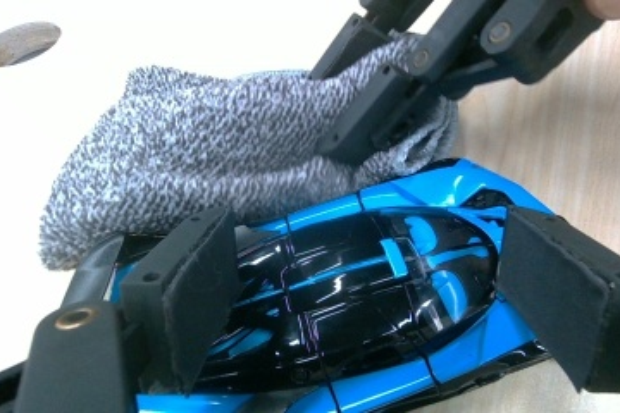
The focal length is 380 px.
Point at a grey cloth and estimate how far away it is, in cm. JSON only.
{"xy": [202, 141], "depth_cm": 11.7}
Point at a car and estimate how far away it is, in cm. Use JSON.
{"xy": [374, 326], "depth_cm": 9.2}
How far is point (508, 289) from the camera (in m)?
0.089
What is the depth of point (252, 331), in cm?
8.9
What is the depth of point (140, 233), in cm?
10.3
